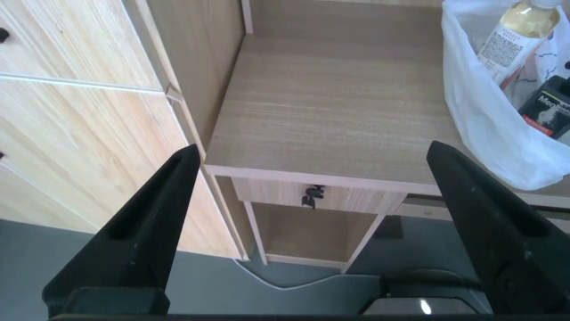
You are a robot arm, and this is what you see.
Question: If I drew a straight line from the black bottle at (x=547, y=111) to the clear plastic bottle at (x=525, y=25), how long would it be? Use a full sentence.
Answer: The distance separating the black bottle at (x=547, y=111) and the clear plastic bottle at (x=525, y=25) is roughly 12.0 cm.

